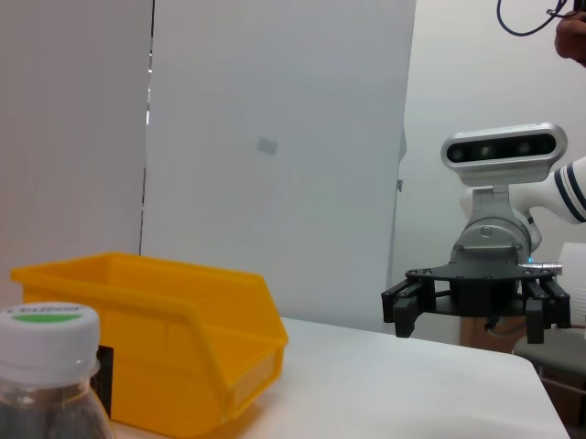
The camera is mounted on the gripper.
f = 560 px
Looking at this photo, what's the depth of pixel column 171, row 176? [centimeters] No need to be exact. 90
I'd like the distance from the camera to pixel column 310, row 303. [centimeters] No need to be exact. 88
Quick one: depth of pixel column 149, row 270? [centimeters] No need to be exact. 60
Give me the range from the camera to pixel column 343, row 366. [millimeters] 668
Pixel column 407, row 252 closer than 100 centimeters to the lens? no
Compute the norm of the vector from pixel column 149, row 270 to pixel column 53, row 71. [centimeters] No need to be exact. 27
